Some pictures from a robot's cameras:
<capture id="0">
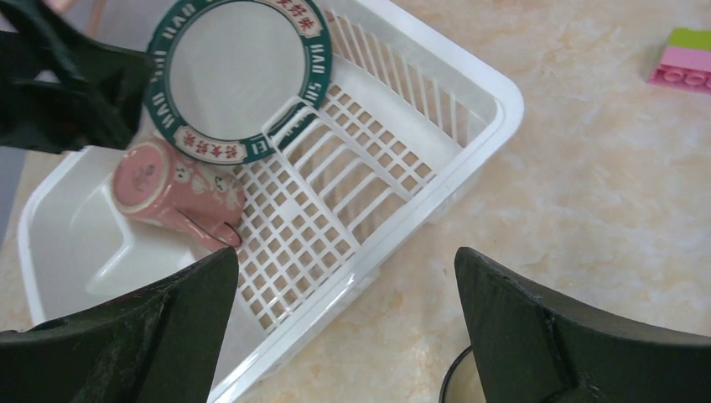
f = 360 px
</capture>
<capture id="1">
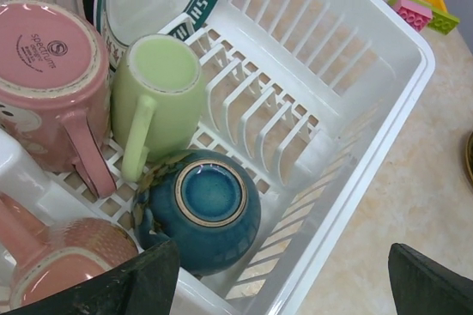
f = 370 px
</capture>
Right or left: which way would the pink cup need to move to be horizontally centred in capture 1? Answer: right
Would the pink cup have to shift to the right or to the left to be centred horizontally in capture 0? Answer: right
